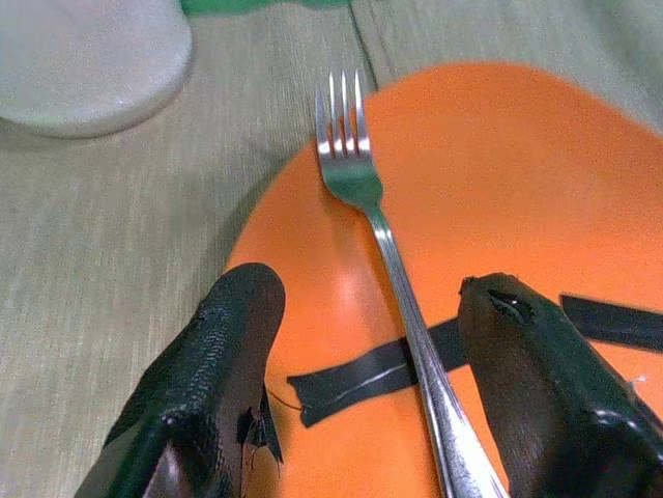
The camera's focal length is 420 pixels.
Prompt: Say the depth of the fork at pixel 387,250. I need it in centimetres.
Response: Approximately 15.8 cm.

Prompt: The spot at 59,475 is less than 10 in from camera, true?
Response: yes

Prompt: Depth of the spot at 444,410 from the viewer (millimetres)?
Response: Its depth is about 130 mm.

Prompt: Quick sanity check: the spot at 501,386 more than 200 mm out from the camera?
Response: no

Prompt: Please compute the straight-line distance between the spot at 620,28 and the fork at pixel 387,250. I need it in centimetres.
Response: I get 21.1 cm.

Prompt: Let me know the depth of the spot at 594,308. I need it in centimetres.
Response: 16.0 cm.

